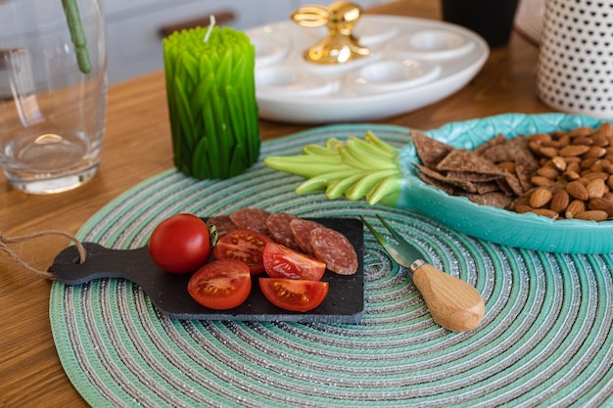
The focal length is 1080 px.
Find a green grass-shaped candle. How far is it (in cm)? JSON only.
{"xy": [212, 102], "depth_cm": 77.1}
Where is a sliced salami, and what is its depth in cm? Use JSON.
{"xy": [334, 250], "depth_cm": 67.1}
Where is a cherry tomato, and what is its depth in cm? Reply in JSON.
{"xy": [294, 293], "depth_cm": 63.2}
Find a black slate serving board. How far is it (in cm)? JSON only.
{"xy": [190, 309], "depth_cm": 64.0}
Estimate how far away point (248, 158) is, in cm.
81.4
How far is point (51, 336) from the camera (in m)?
0.646
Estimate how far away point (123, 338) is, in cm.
64.0
